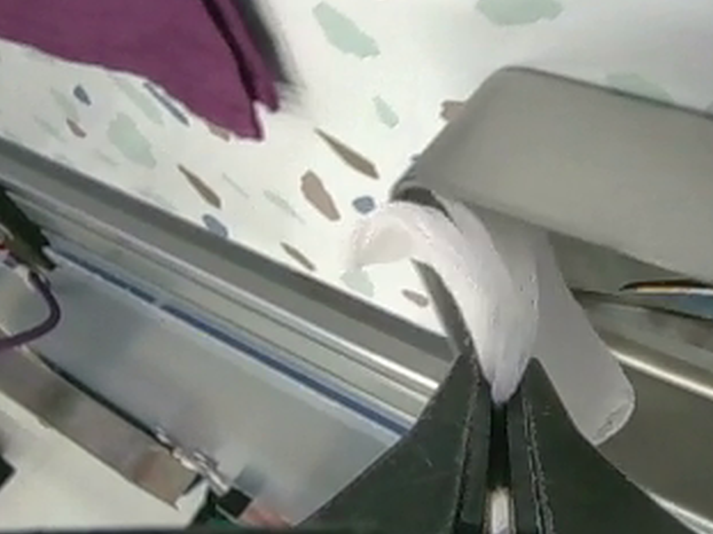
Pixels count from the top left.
| camera distance the spot at (512,246) minus the spot at (530,466) | 48 mm |
| the spot at (40,516) range from camera | 2954 mm |
| the spot at (278,473) camera range | 667 mm |
| lens-to-spot at (588,280) distance | 193 mm |
| the spot at (40,516) → the spot at (278,473) length | 2535 mm |
| point-to-point distance the spot at (588,280)–the spot at (312,182) | 86 mm |
